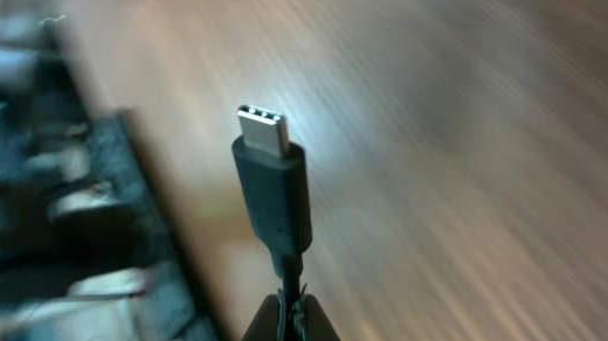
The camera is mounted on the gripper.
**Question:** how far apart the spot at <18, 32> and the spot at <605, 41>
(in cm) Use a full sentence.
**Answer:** The spot at <18, 32> and the spot at <605, 41> are 241.0 cm apart.

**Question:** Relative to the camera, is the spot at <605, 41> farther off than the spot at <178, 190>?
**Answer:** No.

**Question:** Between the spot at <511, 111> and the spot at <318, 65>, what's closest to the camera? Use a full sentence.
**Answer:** Comparing how far the spot at <511, 111> and the spot at <318, 65> are from the camera, the nearer is the spot at <511, 111>.

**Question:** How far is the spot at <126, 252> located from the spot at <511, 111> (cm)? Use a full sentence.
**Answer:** Measured point to point, the spot at <126, 252> and the spot at <511, 111> are 30.8 cm apart.

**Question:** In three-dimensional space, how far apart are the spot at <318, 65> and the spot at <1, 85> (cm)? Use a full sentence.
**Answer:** The spot at <1, 85> lies at a distance from the spot at <318, 65> of about 246.7 cm.

